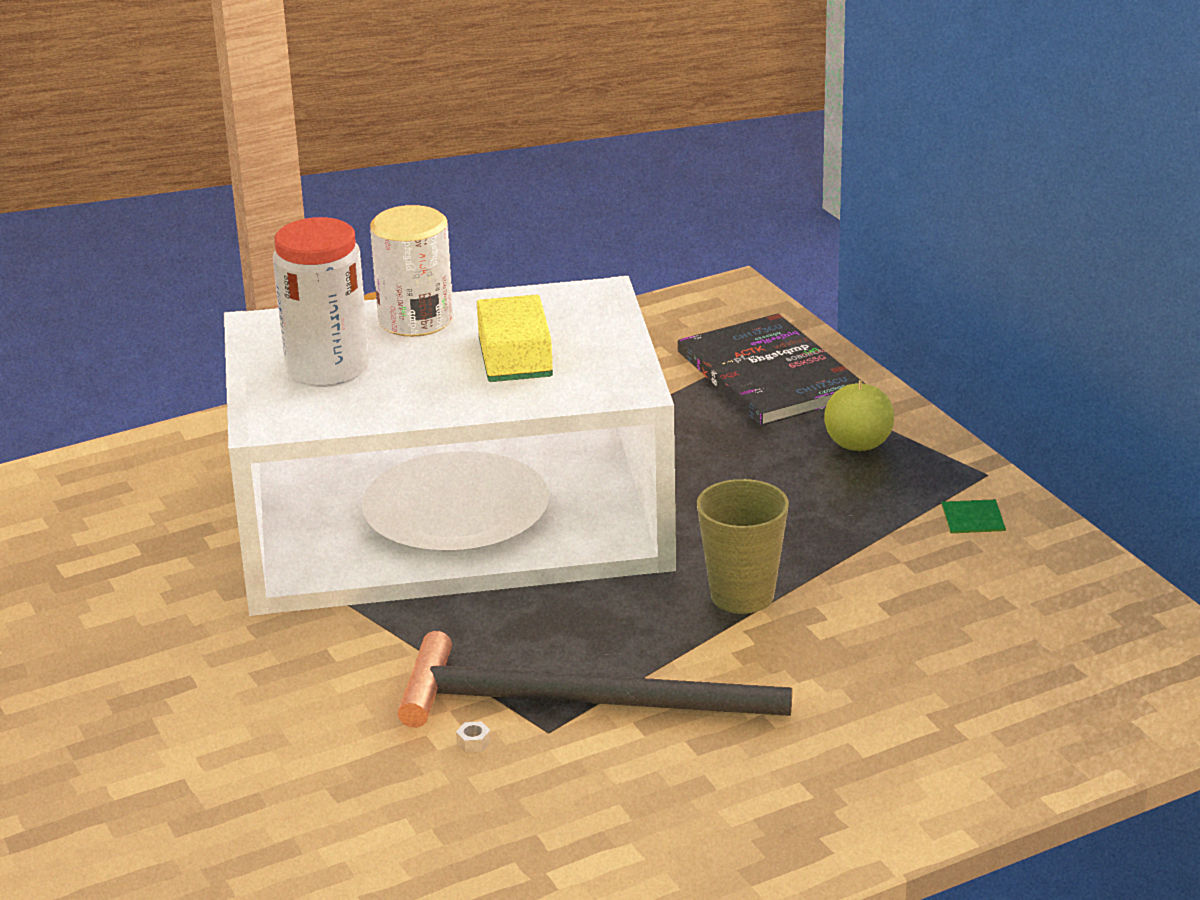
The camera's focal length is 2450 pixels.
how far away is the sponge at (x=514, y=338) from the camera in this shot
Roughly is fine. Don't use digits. two hundred thirty centimetres
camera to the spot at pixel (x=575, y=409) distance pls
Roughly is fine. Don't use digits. two hundred twenty-six centimetres
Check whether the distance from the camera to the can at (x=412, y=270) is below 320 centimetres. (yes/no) yes
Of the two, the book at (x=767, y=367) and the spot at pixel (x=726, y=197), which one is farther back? the spot at pixel (x=726, y=197)
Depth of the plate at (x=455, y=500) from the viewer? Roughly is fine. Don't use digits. two hundred forty-three centimetres
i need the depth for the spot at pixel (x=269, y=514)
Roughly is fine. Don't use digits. two hundred forty-three centimetres
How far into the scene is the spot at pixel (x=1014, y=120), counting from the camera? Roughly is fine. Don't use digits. two hundred fifty-eight centimetres
